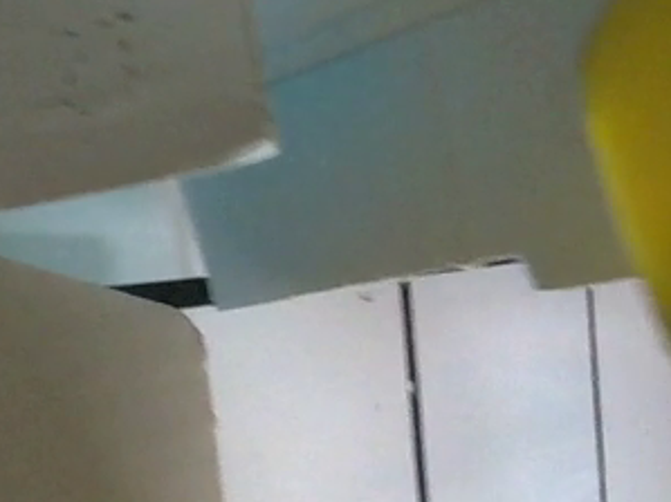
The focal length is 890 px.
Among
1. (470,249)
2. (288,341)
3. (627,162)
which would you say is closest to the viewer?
(627,162)

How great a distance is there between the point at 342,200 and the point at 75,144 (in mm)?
32

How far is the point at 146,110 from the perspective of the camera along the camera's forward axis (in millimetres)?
83

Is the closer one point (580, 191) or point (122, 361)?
point (580, 191)

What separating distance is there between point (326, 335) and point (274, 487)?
27 mm

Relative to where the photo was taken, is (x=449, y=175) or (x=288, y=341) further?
(x=288, y=341)

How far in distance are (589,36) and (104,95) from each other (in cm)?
4.3

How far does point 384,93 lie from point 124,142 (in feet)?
0.097

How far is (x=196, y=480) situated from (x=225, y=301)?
0.024 m

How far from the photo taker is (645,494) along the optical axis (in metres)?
0.281

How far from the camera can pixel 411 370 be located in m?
0.165

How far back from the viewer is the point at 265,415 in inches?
5.05

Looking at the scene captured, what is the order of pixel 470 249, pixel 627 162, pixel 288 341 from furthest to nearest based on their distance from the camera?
pixel 288 341, pixel 470 249, pixel 627 162

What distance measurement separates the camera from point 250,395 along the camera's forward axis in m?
0.126

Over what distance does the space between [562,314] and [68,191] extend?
167mm

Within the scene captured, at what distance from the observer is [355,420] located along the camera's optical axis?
0.487 ft

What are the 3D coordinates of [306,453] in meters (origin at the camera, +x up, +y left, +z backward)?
(-0.032, 0.005, -0.136)

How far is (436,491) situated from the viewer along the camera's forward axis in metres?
0.170

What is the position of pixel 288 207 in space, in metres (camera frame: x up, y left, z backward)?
(0.005, 0.006, -0.108)

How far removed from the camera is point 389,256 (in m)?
0.101

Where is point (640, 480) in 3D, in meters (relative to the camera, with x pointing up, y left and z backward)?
(-0.071, -0.093, -0.277)

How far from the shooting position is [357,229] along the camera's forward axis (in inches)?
4.07

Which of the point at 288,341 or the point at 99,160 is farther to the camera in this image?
the point at 288,341
